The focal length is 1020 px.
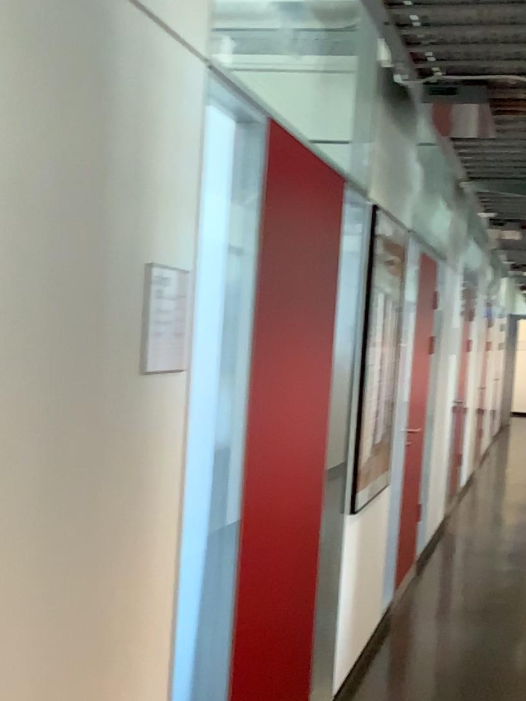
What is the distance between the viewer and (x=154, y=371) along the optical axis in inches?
79.4

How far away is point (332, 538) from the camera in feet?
12.5

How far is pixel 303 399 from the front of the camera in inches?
130

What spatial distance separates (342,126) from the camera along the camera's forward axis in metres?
4.03

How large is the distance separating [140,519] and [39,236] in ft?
2.24

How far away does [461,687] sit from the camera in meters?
4.49

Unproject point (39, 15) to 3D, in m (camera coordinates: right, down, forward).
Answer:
(-0.32, -0.48, 1.51)

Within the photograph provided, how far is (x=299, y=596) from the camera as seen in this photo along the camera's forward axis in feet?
11.1

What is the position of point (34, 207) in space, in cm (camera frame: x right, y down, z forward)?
(-33, -21, 152)

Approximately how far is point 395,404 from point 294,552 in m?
1.68

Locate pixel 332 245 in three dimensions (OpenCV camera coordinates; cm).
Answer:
(24, -35, 348)

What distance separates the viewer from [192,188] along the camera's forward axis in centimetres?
222

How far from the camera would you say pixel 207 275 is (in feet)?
8.03

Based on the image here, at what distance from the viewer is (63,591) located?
1.70 meters
